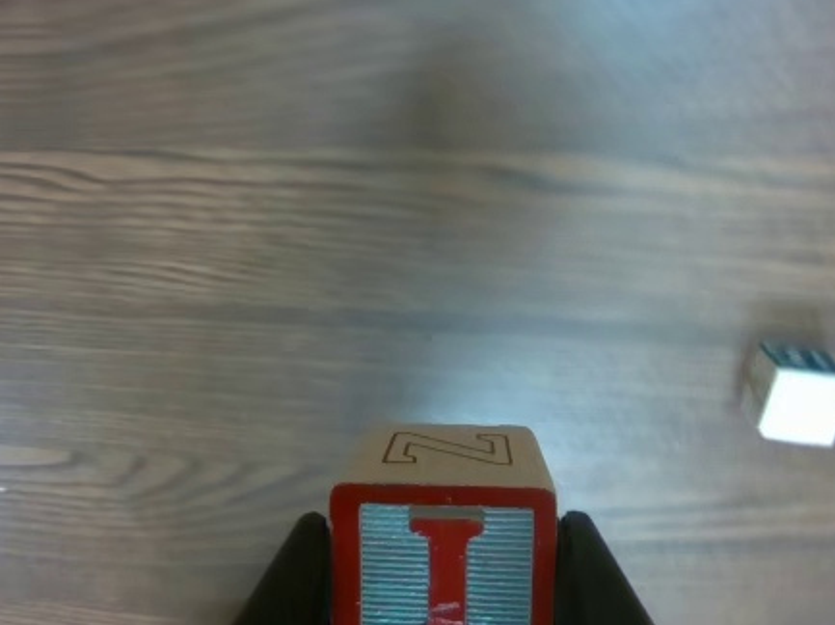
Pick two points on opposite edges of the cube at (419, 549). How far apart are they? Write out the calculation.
Actual size ~ 2.9 cm
Endpoints: (334, 549), (554, 549)
Size in pixels = 554 - 334 = 220 px
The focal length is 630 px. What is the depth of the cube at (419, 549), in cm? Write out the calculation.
Depth = focal length * actual size / size in pixels = 630 * 2.9 / 220 = 8.3 cm
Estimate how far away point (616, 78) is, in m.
0.24
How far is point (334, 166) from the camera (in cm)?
26.8
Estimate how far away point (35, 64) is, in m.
0.27
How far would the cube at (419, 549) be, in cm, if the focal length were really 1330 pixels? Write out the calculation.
Depth = focal length * actual size / size in pixels = 1330 * 2.9 / 220 = 17.5 cm
